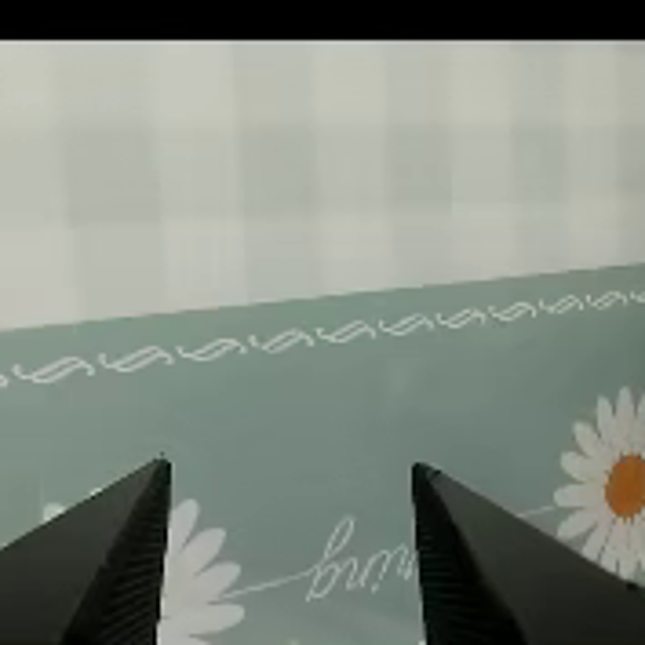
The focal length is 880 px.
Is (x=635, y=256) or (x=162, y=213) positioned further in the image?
(x=635, y=256)

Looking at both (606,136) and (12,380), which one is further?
(606,136)

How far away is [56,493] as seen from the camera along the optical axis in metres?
0.35

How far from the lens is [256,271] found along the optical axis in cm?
39.3

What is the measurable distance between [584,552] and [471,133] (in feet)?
0.81

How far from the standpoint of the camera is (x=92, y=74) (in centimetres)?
35.5

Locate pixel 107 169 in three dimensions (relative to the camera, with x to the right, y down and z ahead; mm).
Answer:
(-88, -63, 359)

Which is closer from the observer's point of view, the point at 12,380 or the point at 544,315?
the point at 12,380

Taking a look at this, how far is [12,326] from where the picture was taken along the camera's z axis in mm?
343

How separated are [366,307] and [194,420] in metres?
0.10

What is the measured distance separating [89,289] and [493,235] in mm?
212

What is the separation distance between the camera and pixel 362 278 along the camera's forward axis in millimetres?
421

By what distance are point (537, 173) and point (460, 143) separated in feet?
0.17

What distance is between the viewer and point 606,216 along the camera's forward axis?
1.630ft

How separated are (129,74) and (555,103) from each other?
9.16 inches

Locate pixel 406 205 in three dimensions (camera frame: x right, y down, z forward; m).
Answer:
(0.041, -0.057, 0.431)

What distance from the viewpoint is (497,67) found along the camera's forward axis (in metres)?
0.45

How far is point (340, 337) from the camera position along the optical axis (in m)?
0.42

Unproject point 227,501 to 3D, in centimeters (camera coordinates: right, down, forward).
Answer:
(-4.3, 8.0, 39.0)

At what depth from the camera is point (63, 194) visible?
0.35 m

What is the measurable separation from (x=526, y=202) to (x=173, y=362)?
0.21 metres
